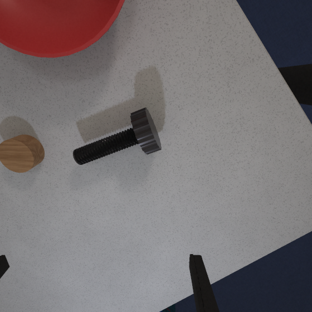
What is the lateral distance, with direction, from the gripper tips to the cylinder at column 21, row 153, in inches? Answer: left: 4.8 inches
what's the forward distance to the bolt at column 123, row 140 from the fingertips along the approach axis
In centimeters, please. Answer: 11.2 centimeters
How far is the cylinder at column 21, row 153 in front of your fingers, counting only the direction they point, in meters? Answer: 0.122 meters
